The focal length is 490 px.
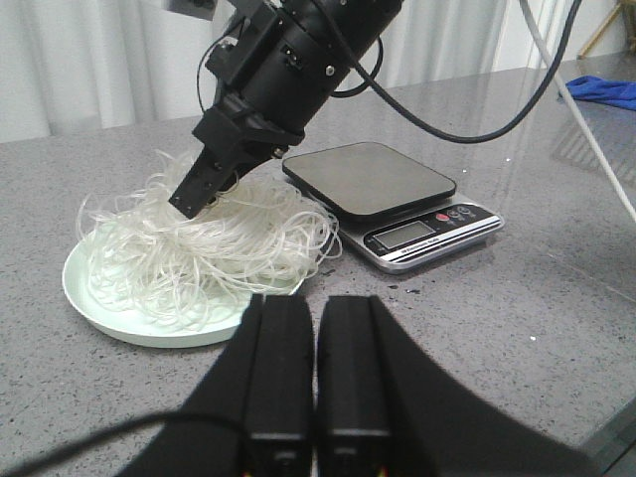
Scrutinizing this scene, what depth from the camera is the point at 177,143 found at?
64.3 cm

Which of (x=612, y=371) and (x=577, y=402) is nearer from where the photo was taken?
(x=577, y=402)

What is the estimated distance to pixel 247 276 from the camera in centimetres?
34.1

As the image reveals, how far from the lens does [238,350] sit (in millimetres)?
90

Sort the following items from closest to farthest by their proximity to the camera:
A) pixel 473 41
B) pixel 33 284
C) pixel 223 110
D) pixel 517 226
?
1. pixel 223 110
2. pixel 33 284
3. pixel 517 226
4. pixel 473 41

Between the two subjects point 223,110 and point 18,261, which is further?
point 18,261

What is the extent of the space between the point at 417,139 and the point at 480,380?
443mm

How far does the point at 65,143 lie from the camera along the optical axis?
0.627m

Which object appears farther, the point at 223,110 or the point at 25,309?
the point at 25,309

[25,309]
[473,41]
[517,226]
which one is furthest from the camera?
[473,41]

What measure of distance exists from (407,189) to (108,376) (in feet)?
0.976

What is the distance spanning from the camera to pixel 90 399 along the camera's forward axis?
11.20 inches

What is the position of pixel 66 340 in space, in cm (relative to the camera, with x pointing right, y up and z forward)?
(-16.7, -8.2, 32.5)

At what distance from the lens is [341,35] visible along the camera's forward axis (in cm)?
27.8

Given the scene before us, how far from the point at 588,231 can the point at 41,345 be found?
479 millimetres

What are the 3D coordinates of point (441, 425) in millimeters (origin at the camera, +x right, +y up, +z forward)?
(17, -28, 66)

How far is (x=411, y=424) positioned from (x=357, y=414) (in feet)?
0.044

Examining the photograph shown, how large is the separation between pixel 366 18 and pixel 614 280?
0.304 metres

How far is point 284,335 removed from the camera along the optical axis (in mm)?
96

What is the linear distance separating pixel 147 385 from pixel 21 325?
0.112 meters

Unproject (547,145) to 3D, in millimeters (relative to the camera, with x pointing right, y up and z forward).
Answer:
(321, 100, 691)

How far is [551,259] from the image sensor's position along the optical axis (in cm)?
43.3

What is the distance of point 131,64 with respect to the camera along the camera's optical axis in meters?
0.687
